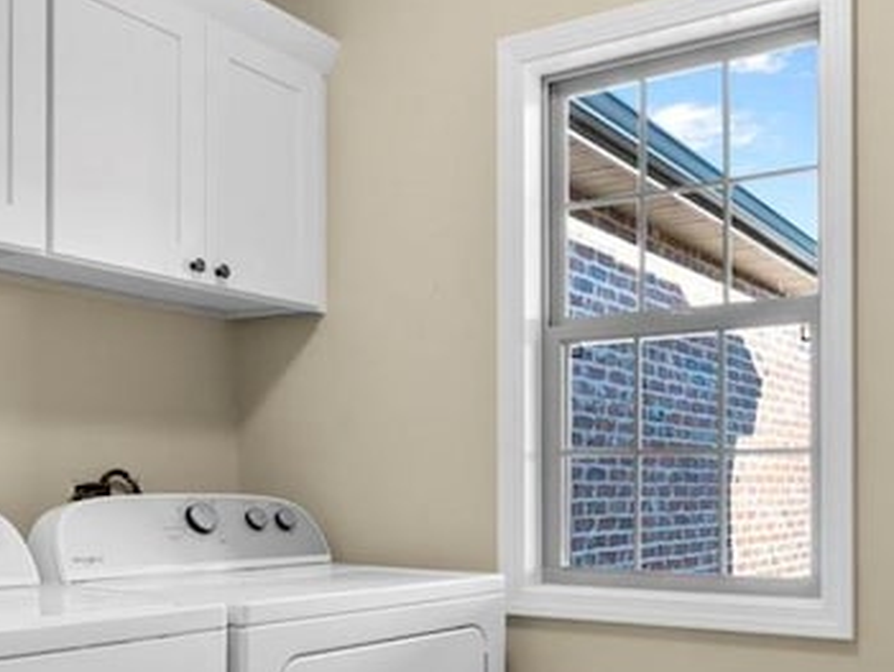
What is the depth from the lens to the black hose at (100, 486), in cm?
269.5
